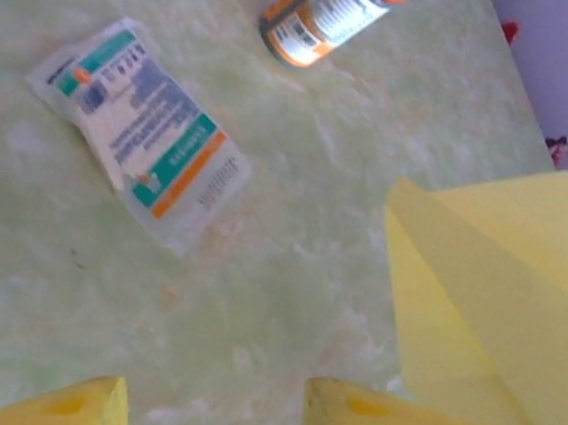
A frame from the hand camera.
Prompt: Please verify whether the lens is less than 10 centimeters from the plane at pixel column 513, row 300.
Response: no

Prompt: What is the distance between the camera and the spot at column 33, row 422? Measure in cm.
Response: 7.2 centimeters

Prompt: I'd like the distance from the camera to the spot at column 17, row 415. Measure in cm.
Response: 7.4 centimeters

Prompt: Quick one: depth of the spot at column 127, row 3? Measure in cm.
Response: 35.0 centimeters

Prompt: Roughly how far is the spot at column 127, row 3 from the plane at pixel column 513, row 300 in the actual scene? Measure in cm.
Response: 27.2 centimeters

